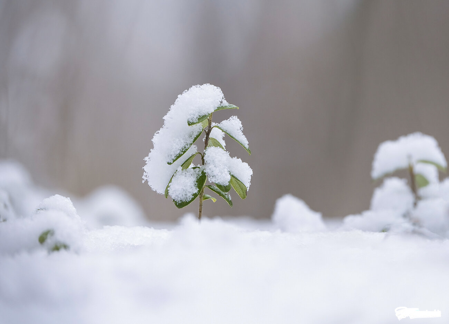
[INFO] point 224,245 vs the small plant located at 183,151 closest: point 224,245
[INFO] distance from camera to the plant stem located at 202,161 (inches): 12.1
[INFO] camera range to point 148,163 (inches): 12.0
[INFO] farther object (point 268,277 | point 235,167): point 235,167
[INFO] distance from the small plant located at 183,151 to point 268,277 (inches): 4.3
[INFO] point 224,245 / the plant stem located at 202,161 distance (inches): 3.4
